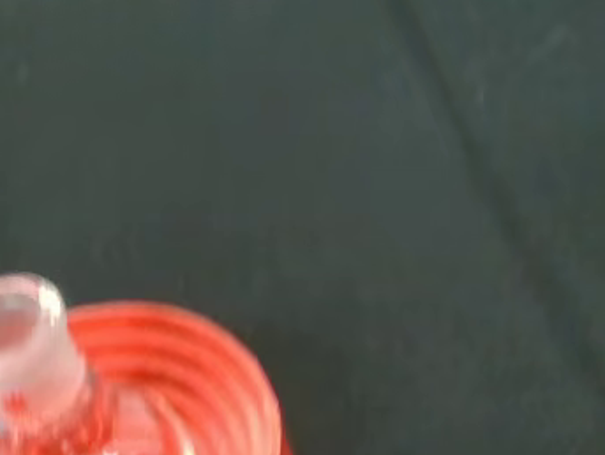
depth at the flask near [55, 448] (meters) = 0.225
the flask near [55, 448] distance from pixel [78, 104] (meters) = 0.219
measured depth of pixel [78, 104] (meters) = 0.419
